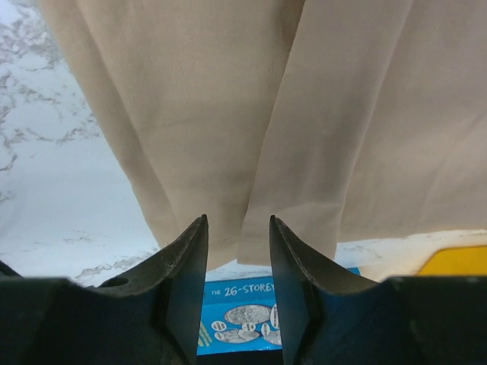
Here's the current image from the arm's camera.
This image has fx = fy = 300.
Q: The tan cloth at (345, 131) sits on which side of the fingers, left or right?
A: right
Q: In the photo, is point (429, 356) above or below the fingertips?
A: below
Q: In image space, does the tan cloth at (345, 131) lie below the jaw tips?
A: no
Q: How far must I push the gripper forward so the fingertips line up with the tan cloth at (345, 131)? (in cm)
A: 2.8 cm
